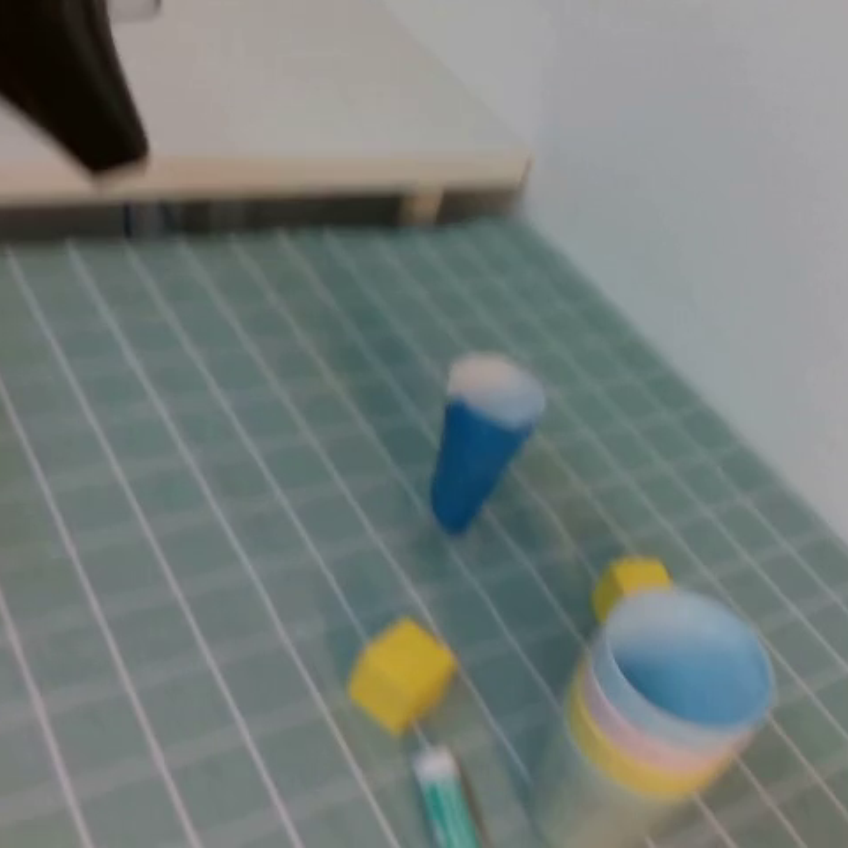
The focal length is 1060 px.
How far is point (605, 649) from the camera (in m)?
0.443
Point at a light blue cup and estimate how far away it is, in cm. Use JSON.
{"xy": [682, 670], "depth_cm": 49.4}
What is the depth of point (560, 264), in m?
0.903
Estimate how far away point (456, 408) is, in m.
0.558
